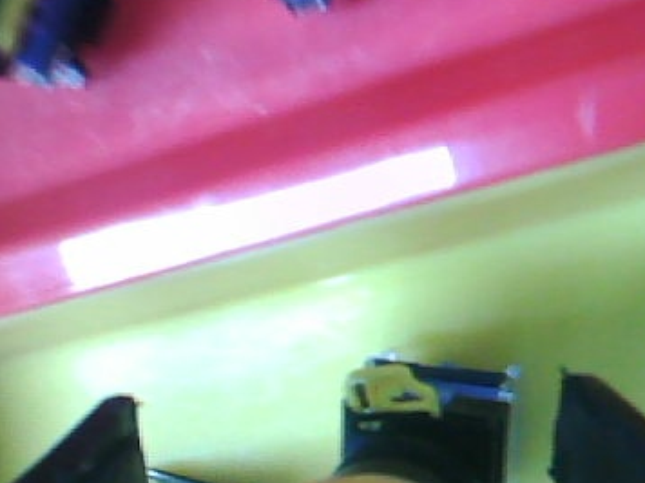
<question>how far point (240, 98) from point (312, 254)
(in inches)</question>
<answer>1.5 inches</answer>
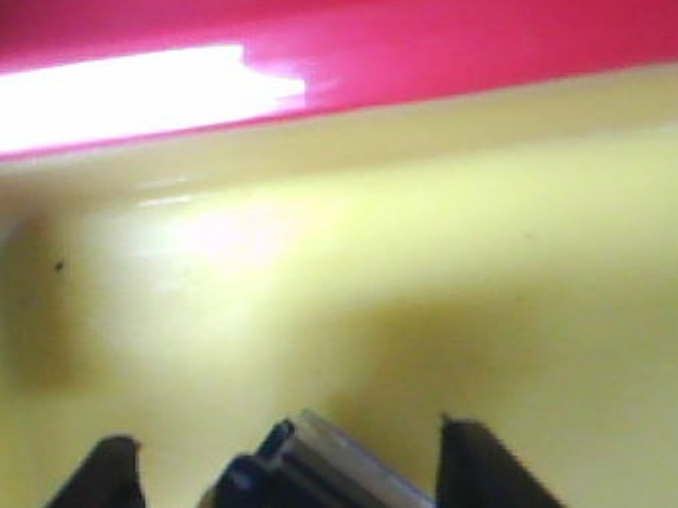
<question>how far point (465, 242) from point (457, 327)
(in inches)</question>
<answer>0.6 inches</answer>
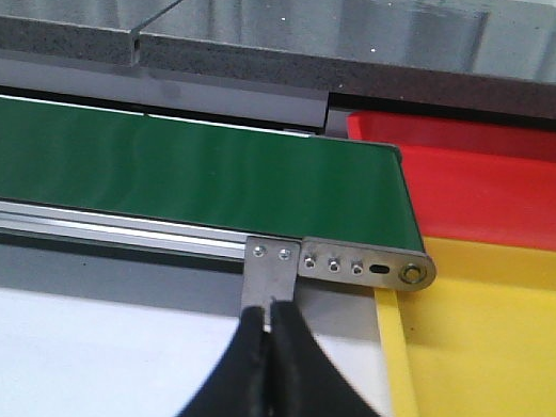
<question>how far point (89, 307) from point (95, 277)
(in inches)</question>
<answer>1.2 inches</answer>
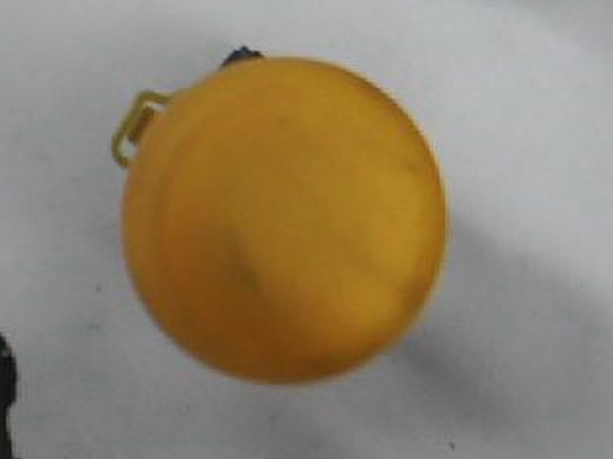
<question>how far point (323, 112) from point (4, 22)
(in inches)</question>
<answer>3.6 inches</answer>
